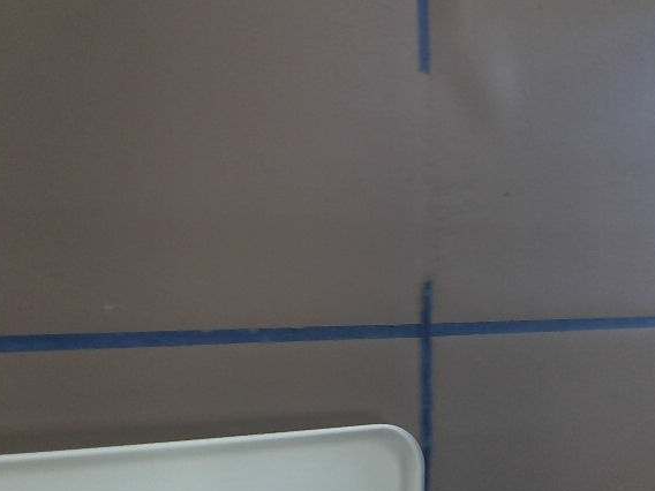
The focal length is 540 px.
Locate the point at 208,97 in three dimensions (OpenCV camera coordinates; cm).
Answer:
(-8.4, -10.4, 37.5)

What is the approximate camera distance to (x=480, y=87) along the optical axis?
0.450 m

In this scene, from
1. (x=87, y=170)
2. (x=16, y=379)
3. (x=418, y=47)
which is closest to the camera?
(x=16, y=379)

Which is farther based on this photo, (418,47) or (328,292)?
(418,47)

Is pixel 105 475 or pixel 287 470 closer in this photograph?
pixel 105 475

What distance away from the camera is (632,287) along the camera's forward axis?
48.0 cm

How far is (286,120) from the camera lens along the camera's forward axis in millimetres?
392

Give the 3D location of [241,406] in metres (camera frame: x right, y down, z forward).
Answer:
(-0.058, 0.108, 0.360)

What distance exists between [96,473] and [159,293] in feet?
0.376

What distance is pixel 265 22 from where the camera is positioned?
395 mm

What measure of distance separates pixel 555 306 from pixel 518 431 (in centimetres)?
10.7

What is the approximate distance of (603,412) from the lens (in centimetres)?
45.5

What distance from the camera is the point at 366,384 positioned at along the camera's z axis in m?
0.390

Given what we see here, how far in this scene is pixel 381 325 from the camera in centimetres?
39.8

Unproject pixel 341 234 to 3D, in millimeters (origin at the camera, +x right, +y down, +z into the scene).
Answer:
(11, -8, 396)

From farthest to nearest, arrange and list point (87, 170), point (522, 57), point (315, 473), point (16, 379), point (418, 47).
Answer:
point (522, 57), point (418, 47), point (315, 473), point (87, 170), point (16, 379)

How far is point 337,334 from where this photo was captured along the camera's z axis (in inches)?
15.23

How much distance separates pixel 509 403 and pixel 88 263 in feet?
1.078

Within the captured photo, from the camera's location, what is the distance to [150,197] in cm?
35.5

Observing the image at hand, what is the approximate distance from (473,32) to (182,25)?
24.0 cm

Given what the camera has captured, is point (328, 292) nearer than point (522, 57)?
Yes

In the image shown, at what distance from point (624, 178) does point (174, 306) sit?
0.409 metres

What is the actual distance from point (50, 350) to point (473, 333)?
300mm
